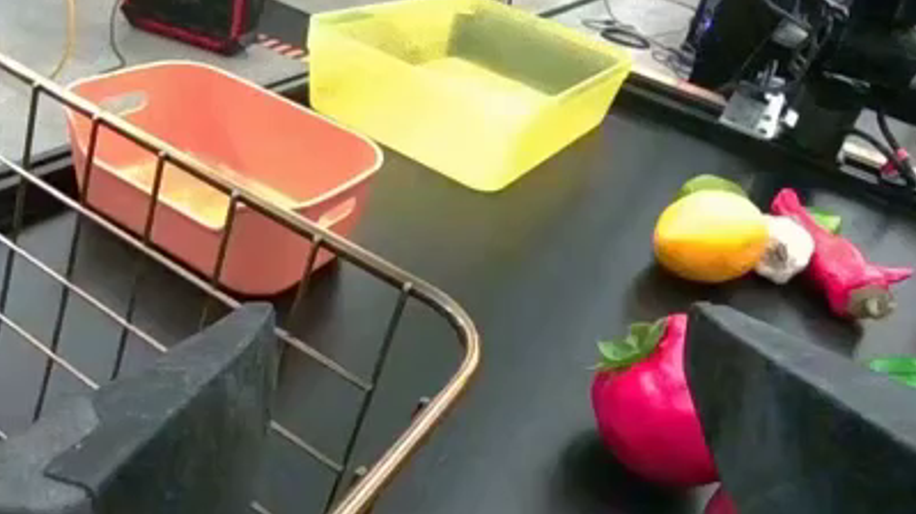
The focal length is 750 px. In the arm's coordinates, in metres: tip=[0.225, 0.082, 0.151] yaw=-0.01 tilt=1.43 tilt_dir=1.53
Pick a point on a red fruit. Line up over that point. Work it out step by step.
Red fruit: pixel (648, 423)
Going straight down, the gripper lands: below the image
Offset right in the image ≈ 0.106 m
Offset up in the image ≈ 0.122 m
Image right, in the arm's axes = (cos(yaw), sin(yaw)) = (cos(-0.01), sin(-0.01)) = (1.000, -0.010)
Image up, in the arm's axes = (-sin(yaw), cos(yaw)) = (0.010, 1.000)
Move = offset right × image right + offset up × image up = 0.106 × (1.000, -0.010) + 0.122 × (0.010, 1.000) = (0.107, 0.121) m
Goal = tip + move = (0.225, 0.082) + (0.107, 0.121) = (0.332, 0.203) m
Distance to move = √(0.107² + 0.121²) = 0.162 m
Lined up already (within 0.02 m)? 0.162 ≥ 0.02, so no
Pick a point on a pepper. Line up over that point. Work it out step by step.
Pepper: pixel (857, 281)
Going straight down, the gripper lands: below the image
Offset right in the image ≈ 0.298 m
Offset up in the image ≈ 0.296 m
Image right, in the arm's axes = (cos(yaw), sin(yaw)) = (cos(-0.01), sin(-0.01)) = (1.000, -0.010)
Image up, in the arm's axes = (-sin(yaw), cos(yaw)) = (0.010, 1.000)
Move = offset right × image right + offset up × image up = 0.298 × (1.000, -0.010) + 0.296 × (0.010, 1.000) = (0.301, 0.293) m
Goal = tip + move = (0.225, 0.082) + (0.301, 0.293) = (0.526, 0.375) m
Distance to move = √(0.301² + 0.293²) = 0.420 m
Lined up already (within 0.02 m)? 0.420 ≥ 0.02, so no
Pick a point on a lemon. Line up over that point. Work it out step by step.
Lemon: pixel (710, 228)
Going straight down, the gripper lands: below the image
Offset right in the image ≈ 0.194 m
Offset up in the image ≈ 0.298 m
Image right, in the arm's axes = (cos(yaw), sin(yaw)) = (cos(-0.01), sin(-0.01)) = (1.000, -0.010)
Image up, in the arm's axes = (-sin(yaw), cos(yaw)) = (0.010, 1.000)
Move = offset right × image right + offset up × image up = 0.194 × (1.000, -0.010) + 0.298 × (0.010, 1.000) = (0.197, 0.296) m
Goal = tip + move = (0.225, 0.082) + (0.197, 0.296) = (0.422, 0.378) m
Distance to move = √(0.197² + 0.296²) = 0.356 m
Lined up already (within 0.02 m)? 0.356 ≥ 0.02, so no
